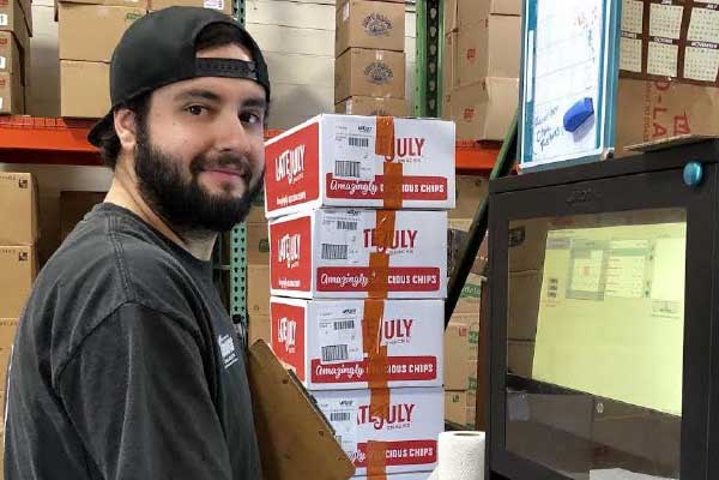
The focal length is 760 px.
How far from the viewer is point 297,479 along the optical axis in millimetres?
1224

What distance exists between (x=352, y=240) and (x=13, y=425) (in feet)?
4.57

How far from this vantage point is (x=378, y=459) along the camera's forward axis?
231 centimetres

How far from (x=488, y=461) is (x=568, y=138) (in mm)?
529

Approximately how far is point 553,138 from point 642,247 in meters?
0.25

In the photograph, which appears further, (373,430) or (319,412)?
(373,430)

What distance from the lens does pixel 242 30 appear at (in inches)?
45.5

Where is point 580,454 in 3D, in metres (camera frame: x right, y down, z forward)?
(0.32, 0.31, 1.10)

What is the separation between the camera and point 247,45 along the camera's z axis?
3.73 ft

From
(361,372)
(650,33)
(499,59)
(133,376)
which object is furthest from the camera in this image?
(499,59)

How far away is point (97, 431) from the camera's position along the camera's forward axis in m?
0.83

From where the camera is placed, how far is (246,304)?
3.33 metres

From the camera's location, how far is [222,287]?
3.49 metres

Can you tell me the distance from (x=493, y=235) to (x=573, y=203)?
22 centimetres

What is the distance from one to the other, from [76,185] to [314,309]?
2090 millimetres

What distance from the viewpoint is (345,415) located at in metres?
2.28

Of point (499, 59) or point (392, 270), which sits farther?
point (499, 59)

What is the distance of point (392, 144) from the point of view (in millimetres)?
2307

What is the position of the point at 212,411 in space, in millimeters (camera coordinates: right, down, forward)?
(-174, 203, 908)

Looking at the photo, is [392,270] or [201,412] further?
[392,270]

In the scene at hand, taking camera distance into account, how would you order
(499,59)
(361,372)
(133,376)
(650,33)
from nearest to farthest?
(133,376), (650,33), (361,372), (499,59)

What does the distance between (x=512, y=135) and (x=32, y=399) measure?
1172 millimetres

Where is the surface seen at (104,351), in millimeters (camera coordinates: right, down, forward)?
(-275, 120, 825)
